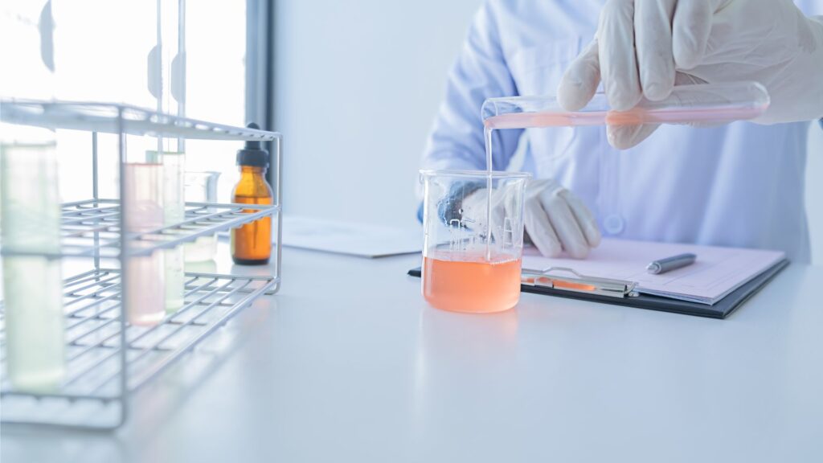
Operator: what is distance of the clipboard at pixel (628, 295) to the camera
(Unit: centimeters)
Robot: 56.3 cm
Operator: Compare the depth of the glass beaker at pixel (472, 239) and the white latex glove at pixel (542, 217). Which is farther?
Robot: the white latex glove
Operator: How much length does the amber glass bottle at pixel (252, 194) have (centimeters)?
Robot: 11.3 cm
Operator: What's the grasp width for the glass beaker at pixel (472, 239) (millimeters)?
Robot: 60 mm
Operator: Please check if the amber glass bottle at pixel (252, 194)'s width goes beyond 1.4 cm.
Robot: yes
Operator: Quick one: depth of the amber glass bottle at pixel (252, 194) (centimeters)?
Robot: 66.4 cm
